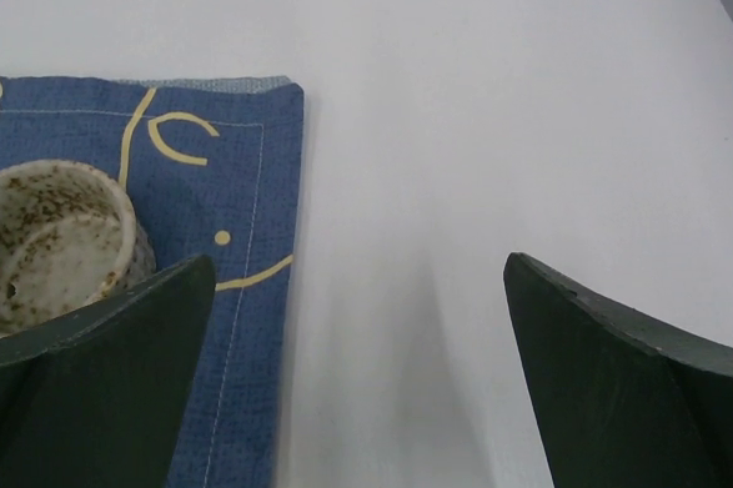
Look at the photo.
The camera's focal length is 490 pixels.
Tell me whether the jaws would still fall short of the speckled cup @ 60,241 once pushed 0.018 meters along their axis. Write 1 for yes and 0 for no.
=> 1
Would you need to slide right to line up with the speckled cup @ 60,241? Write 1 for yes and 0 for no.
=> 0
